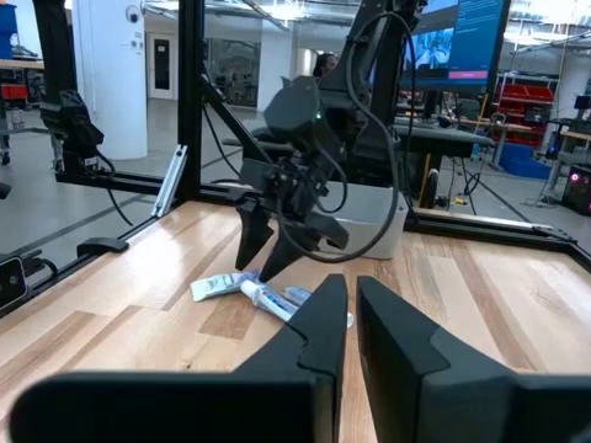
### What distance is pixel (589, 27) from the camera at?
About 434.3 centimetres

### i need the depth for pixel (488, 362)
About 6.0 centimetres

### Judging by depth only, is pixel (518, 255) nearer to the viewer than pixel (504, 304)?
No

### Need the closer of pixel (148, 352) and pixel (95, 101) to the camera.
Pixel (148, 352)

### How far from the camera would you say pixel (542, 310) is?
About 50.3 centimetres

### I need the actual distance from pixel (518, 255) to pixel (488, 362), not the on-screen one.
About 73.2 centimetres

